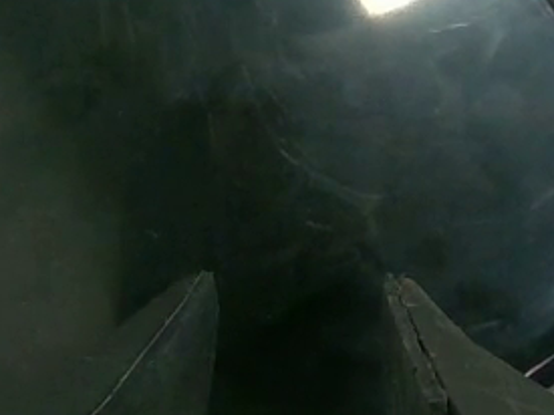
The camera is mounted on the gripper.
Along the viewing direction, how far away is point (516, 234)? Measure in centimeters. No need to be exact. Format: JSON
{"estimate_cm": 17}
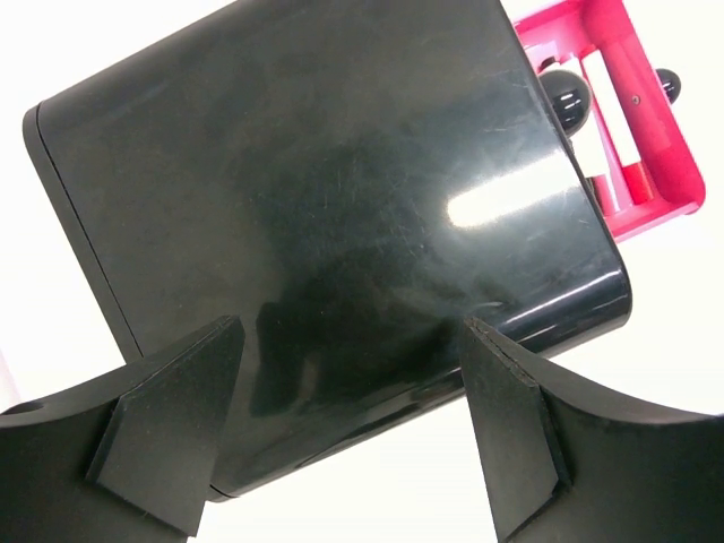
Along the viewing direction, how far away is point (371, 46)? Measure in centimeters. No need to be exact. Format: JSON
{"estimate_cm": 17}
